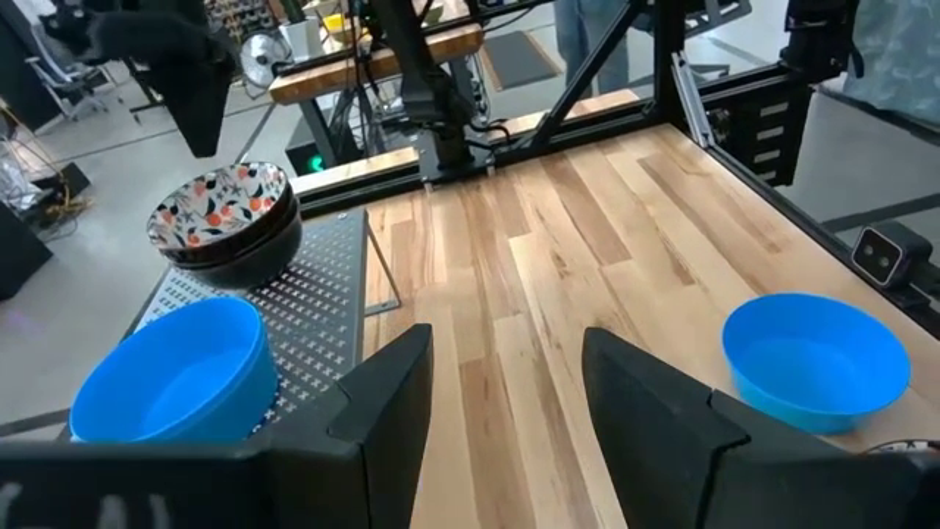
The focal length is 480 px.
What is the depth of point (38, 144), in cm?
392.1
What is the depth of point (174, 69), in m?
0.37
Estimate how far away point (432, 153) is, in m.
0.86
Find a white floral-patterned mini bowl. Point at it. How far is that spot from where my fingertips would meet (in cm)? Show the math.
Where the fingertips would meet: pixel (517, 352), depth ≈ 11.0 cm
White floral-patterned mini bowl: pixel (229, 196), depth ≈ 44.5 cm
Forward = object depth − fingertip depth = 44.5 − 11.0 = 33.5 cm
Right of the fingertips ≈ -23.9 cm
Down from the fingertips ≈ -8.8 cm
Total distance = √(forward² + right² + down²) = √(33.5² + (-23.9)² + (-8.8)²) = 42.1 cm
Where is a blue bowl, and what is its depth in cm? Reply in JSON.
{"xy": [817, 359], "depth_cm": 40.5}
